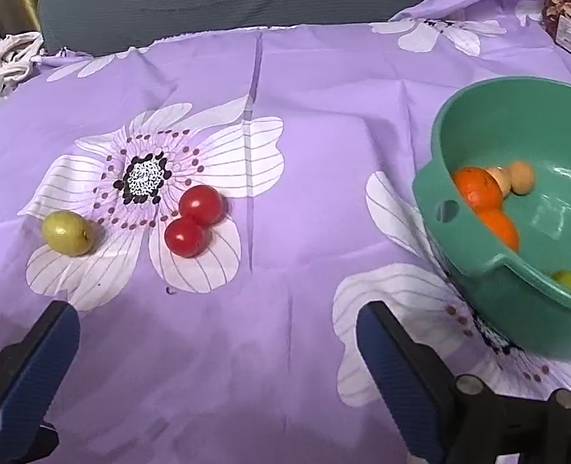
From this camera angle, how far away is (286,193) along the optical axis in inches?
10.96

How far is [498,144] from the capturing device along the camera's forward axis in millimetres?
264

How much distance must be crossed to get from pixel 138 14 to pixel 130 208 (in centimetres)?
49.8

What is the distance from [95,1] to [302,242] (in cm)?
67.1

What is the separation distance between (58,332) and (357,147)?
0.240 meters

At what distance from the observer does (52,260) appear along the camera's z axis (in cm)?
26.3

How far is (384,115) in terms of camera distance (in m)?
0.338

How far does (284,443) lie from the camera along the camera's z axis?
15.7 cm

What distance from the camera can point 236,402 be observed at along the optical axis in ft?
0.587

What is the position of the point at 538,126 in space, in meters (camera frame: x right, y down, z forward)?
(0.206, -0.077, 0.249)

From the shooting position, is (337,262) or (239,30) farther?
(239,30)

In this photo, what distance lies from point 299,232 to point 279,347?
0.081 metres

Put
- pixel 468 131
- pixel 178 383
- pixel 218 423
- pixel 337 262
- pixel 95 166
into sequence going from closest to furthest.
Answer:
pixel 218 423, pixel 178 383, pixel 337 262, pixel 468 131, pixel 95 166

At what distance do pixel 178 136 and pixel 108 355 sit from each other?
0.642 ft

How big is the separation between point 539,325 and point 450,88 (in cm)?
27.0

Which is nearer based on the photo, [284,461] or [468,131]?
[284,461]

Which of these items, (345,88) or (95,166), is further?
(345,88)

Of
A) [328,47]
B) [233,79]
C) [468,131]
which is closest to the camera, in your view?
[468,131]

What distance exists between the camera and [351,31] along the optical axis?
50.0 cm

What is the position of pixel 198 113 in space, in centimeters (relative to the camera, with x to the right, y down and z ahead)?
(-8.5, -11.8, 36.1)

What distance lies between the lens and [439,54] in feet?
1.342

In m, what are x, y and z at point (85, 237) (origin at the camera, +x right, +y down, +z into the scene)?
(-0.151, 0.006, 0.262)

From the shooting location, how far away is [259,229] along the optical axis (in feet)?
0.889
